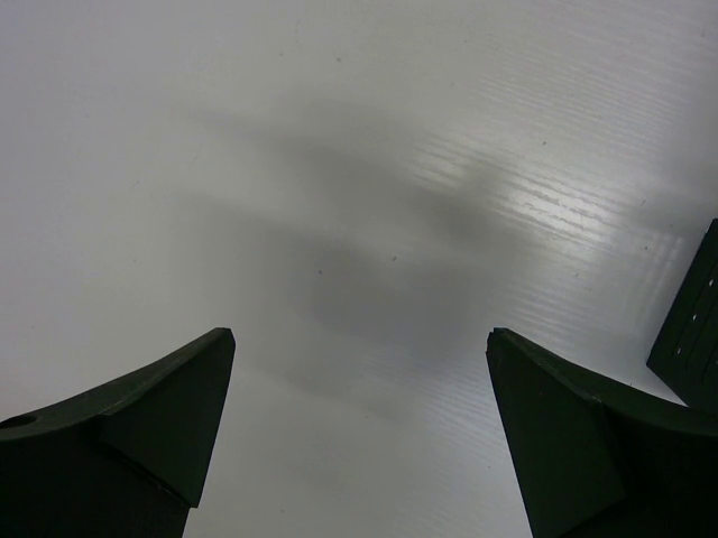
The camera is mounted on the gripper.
**Question:** Camera-to-pixel column 682, row 155 range? Report lengths in cm. Answer in a sentence.
**Answer:** I'd estimate 19.2 cm.

**Question:** I'd like to know the distance between pixel column 578, row 111 and pixel column 486, row 215. Report lengths in cm. Tell me briefly.
**Answer:** Approximately 6.1 cm.

**Question:** distance from pixel column 320, row 344 to pixel column 682, row 155? Report lengths in cm. Answer in a sentence.
**Answer:** They're about 19.6 cm apart.

**Question:** Compute the depth of pixel column 60, row 128 in camera coordinates. Report lengths in cm. Answer in a sentence.
**Answer:** The depth is 26.0 cm.

**Question:** What's the 3D distance pixel column 60, row 128 to pixel column 682, row 30? Report lengths in cm. Tell me briefly.
**Answer:** Just about 32.5 cm.

